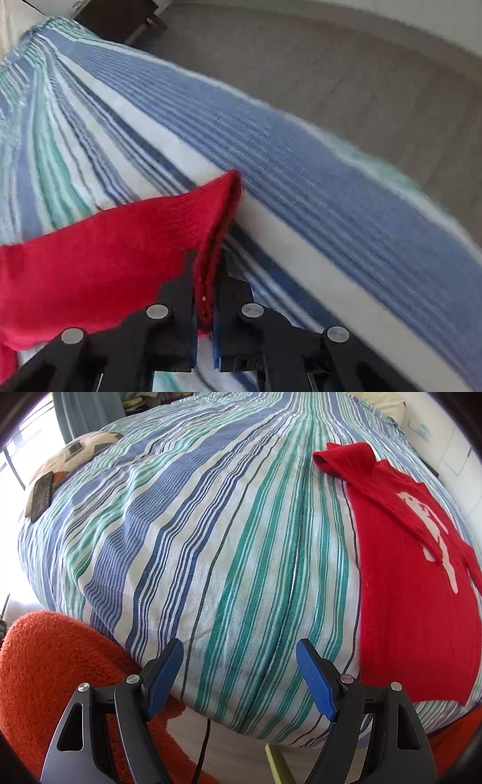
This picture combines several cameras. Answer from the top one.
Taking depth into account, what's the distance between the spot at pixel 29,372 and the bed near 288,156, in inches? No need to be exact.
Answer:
5 in
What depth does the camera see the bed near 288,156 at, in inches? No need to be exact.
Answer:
5 in
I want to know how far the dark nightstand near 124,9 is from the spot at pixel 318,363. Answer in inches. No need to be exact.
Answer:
61 in
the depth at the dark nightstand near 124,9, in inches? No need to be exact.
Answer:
43 in
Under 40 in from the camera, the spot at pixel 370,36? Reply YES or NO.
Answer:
YES
